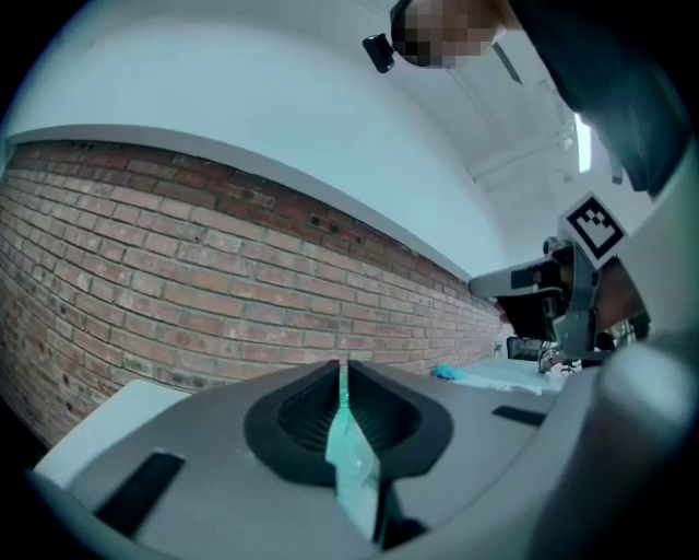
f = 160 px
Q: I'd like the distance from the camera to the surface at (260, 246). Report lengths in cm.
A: Maybe 46.9 centimeters.
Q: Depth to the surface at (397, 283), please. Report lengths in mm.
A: That's 761 millimeters.
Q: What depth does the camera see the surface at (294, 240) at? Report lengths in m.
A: Roughly 0.527 meters from the viewpoint.
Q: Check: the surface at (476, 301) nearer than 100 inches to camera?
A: Yes.
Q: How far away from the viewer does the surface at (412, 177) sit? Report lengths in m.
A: 0.707 meters.
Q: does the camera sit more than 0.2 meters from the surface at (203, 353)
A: Yes.
